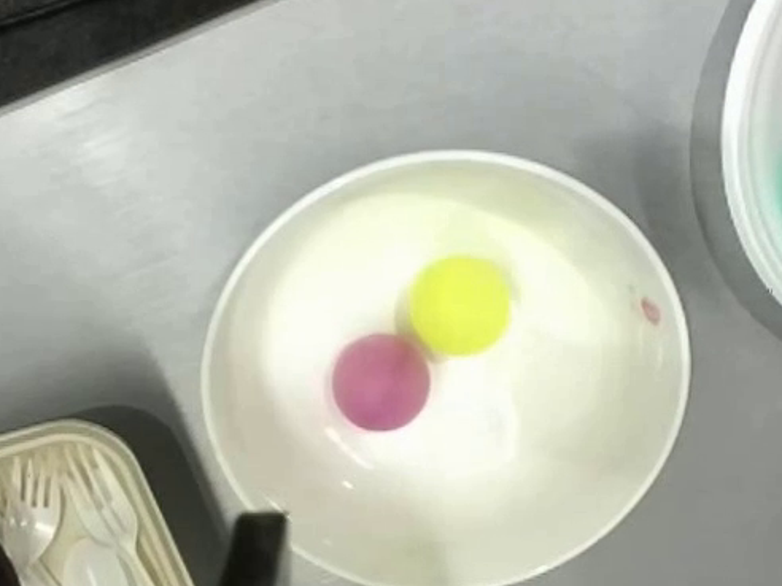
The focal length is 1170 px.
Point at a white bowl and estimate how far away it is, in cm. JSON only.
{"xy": [442, 507], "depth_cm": 48.6}
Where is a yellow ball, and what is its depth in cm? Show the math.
Pixel: (456, 289)
Edge pixels: (409, 306), (509, 306)
Span in the image = 509 - 409 = 100 px
Actual span ~ 3.8 cm
Distance from the camera = focal length * actual span / span in the image = 1170 * 3.8 / 100 = 44.5 cm
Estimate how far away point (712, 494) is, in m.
0.528
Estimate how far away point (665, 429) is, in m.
0.433
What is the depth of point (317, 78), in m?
0.452
